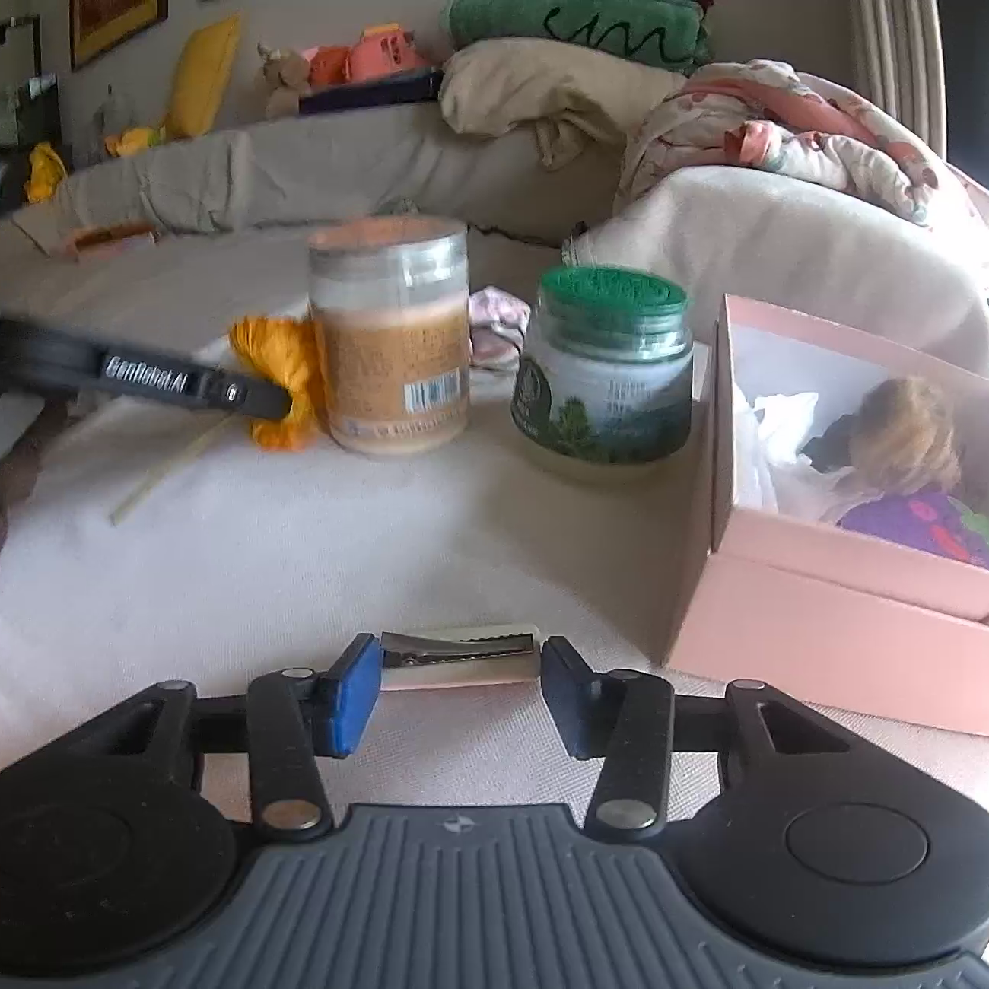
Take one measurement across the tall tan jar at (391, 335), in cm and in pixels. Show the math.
Actual span: about 6.8 cm
Edge pixels: (317, 337), (470, 333)
Apparent span = sqrt((470 - 317)^2 + (337 - 333)^2) = 153 px
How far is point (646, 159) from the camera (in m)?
0.562
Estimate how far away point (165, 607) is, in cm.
19.2
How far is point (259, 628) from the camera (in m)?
0.186
